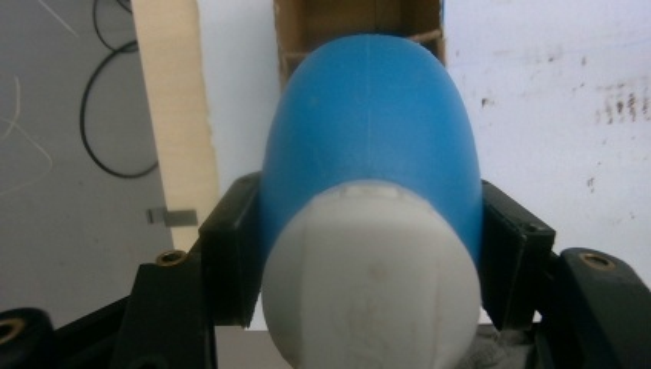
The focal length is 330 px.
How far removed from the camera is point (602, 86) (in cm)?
33.7

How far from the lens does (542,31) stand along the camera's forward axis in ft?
1.097

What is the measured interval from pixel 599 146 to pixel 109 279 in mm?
1426

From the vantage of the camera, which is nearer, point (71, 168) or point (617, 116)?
point (617, 116)

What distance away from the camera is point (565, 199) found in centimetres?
36.0

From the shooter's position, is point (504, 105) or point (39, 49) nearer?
point (504, 105)

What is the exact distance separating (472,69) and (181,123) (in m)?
0.337

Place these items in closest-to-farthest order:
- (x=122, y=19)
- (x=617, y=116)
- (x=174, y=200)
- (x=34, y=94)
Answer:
(x=617, y=116) → (x=174, y=200) → (x=122, y=19) → (x=34, y=94)

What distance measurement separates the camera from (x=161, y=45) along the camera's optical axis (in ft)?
1.270

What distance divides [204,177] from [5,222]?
1.287 metres

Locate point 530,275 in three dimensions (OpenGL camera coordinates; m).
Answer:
(0.045, -0.020, -0.073)

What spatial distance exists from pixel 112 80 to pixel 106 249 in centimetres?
58.8

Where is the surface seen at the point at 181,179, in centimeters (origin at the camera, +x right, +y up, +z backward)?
(-18.2, 0.7, -42.0)

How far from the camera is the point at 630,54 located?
0.330 meters

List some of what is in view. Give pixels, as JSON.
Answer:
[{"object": "blue bottle", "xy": [370, 131]}]

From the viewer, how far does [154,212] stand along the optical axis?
17.95 inches

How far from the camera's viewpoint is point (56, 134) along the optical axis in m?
1.124

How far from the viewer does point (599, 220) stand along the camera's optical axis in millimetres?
360
